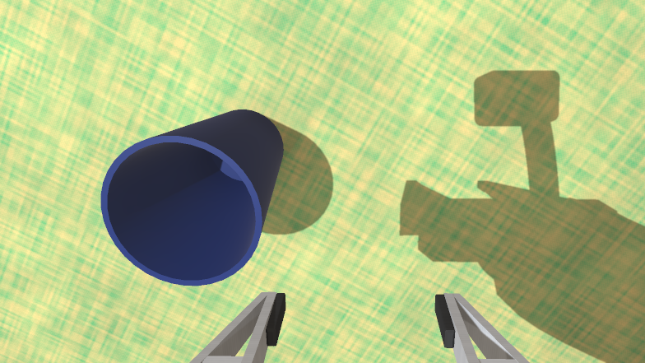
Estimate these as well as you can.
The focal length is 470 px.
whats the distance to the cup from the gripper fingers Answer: About 19.4cm straight-line.
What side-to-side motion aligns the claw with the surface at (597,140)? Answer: 15.2cm right, approximately.
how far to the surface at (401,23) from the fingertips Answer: roughly 21.2cm
